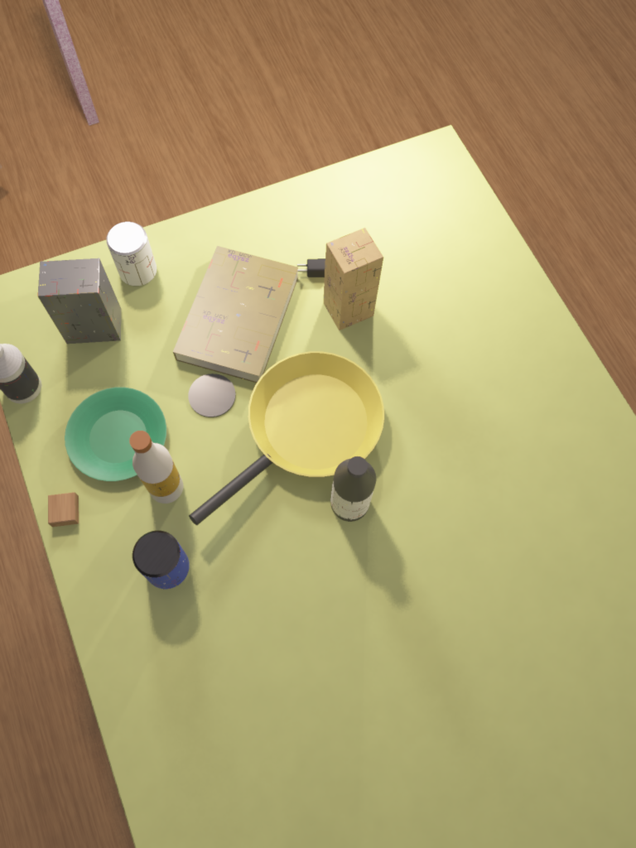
Between the charger at <314, 267> and the bottle at <353, 489>, the greater distance from the camera belongs to the charger.
The pan at <307, 420> sits 1.37 metres from the camera.
Looking through the camera, the coaster at <211, 395> is about 1.38 metres away.
The surface at <12, 322> appears at a camera distance of 1.43 metres.
